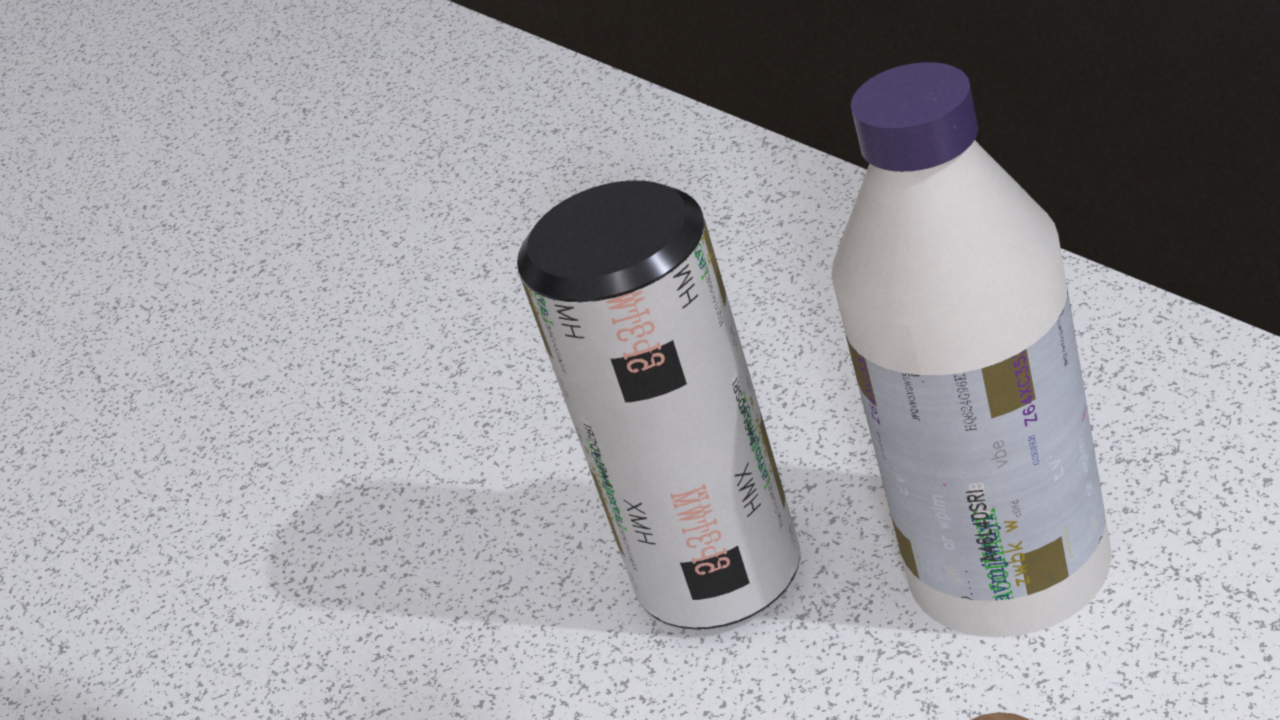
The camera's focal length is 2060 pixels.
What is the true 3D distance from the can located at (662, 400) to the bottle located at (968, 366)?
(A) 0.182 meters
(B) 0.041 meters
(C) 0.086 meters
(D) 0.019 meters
(C)
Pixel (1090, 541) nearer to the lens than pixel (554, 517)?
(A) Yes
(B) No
(A)
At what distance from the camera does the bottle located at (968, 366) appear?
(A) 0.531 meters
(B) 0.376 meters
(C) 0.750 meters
(A)
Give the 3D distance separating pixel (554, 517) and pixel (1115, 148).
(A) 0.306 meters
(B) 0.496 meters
(A)
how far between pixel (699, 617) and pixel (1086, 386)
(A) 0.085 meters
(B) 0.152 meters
(B)
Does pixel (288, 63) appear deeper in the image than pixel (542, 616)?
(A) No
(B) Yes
(B)
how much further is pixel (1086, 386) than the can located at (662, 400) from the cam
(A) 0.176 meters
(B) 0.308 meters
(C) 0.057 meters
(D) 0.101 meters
(D)
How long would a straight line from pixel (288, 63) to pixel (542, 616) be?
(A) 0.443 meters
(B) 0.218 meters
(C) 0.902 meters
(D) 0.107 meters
(A)
